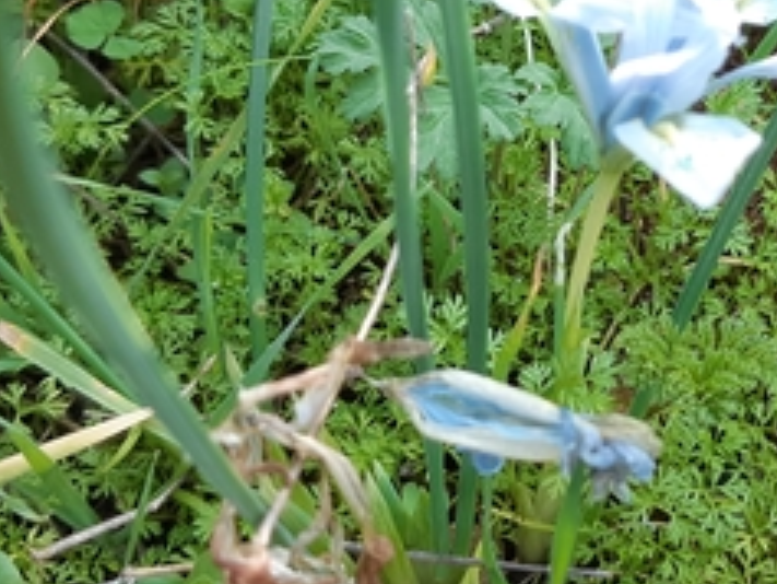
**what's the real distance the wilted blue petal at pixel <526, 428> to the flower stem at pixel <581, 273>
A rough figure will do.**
It comes to 32 millimeters.

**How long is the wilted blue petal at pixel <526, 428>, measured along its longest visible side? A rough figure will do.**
Roughly 39 millimeters at its longest.

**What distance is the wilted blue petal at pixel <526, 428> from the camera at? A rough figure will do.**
Its depth is about 294 millimeters.

